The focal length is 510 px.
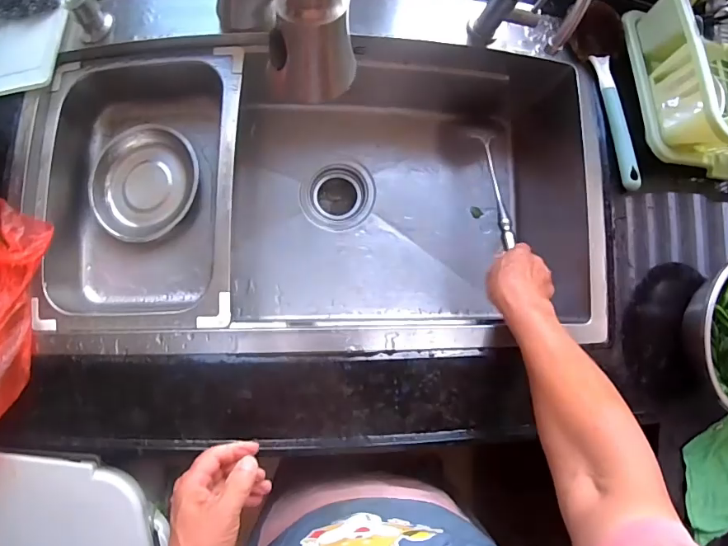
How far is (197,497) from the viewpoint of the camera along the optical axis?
15.40 inches

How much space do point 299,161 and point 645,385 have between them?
602 millimetres

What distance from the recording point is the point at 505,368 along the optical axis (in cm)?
57.7

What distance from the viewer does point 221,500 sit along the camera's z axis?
0.39 meters

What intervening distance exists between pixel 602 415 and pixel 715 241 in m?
1.28

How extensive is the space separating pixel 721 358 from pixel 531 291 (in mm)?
300

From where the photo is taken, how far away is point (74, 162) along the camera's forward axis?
61.7 cm

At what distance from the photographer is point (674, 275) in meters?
0.62

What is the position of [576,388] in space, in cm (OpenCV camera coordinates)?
(18.5, 10.0, 40.9)

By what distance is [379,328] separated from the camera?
0.56 metres

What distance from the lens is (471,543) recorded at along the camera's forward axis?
36.6 centimetres

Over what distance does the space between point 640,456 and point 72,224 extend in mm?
713

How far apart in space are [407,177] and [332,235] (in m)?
0.15

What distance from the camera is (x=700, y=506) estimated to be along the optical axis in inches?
22.73

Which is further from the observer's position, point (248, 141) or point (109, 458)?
point (248, 141)

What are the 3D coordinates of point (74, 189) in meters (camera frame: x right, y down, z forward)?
(-0.407, -0.123, 0.620)

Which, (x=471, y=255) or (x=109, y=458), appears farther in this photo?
(x=471, y=255)

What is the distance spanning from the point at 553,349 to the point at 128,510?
493 mm

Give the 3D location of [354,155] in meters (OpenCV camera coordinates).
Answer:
(-0.018, -0.188, 0.799)

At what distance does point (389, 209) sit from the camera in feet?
2.61
